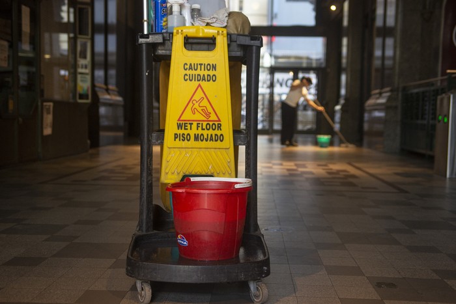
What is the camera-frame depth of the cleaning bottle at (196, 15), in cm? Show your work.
Edge pixels: (193, 4), (195, 24)
Actual span across the view: about 12.3 cm
Span in pixels = sqrt((195 - 193)^2 + (24 - 4)^2) = 20 px
Focal length: about 540 px
Depth = focal length * actual span / span in pixels = 540 * 12.3 / 20 = 332.1 cm
